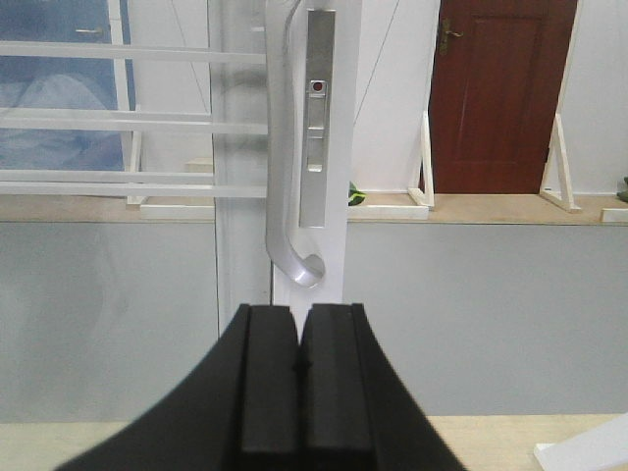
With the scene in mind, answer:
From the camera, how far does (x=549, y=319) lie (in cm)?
187.8

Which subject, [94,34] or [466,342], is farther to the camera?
[466,342]

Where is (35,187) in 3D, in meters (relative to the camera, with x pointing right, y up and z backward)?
(-0.276, 0.028, -0.509)

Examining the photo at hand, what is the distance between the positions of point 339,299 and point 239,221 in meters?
0.15

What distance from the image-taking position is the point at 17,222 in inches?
21.29

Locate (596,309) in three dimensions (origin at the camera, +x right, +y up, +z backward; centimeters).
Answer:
(117.1, -37.6, -195.3)

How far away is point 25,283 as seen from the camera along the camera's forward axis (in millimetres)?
581

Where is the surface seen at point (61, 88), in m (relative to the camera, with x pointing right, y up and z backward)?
(-0.238, 0.125, -0.486)

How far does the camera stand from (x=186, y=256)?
550 millimetres

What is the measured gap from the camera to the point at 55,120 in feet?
1.63

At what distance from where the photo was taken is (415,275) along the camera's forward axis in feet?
7.18

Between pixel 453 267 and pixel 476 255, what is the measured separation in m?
0.23

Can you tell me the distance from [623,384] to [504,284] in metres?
0.67

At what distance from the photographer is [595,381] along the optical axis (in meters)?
1.54

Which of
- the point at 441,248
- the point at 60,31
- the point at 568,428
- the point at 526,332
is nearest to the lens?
the point at 60,31

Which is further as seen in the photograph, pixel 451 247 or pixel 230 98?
pixel 451 247

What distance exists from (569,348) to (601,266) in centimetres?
86.7

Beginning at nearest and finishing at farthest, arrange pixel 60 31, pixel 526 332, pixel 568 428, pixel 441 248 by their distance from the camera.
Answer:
pixel 60 31, pixel 568 428, pixel 526 332, pixel 441 248

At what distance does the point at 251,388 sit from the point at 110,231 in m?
0.50

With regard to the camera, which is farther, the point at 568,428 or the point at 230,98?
the point at 568,428

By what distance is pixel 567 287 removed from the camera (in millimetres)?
2132

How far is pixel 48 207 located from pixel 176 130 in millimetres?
166

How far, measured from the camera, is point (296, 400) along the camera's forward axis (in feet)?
0.27
